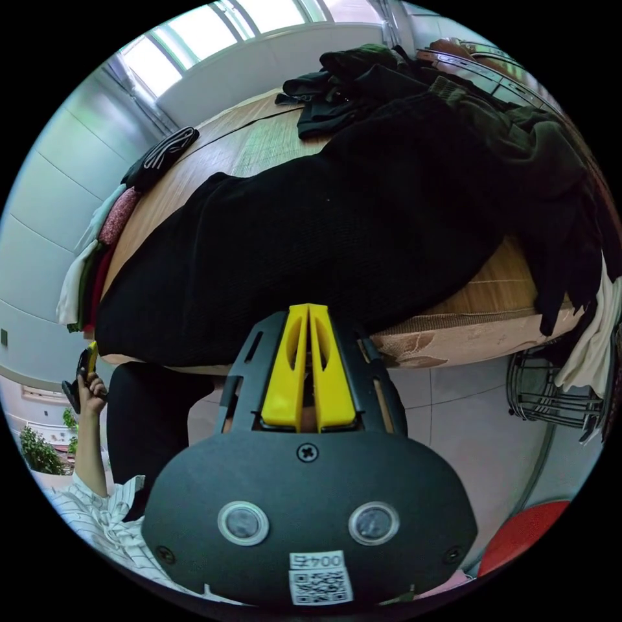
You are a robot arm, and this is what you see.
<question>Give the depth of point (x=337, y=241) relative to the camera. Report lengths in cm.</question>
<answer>About 29.9 cm</answer>
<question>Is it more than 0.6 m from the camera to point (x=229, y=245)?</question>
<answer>No</answer>
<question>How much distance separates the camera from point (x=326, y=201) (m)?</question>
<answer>About 0.328 m</answer>
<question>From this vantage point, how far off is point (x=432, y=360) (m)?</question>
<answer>About 0.354 m</answer>
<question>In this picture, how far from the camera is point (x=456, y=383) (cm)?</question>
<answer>About 101.8 cm</answer>
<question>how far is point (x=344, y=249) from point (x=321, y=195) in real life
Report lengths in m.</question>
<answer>About 0.152 m</answer>
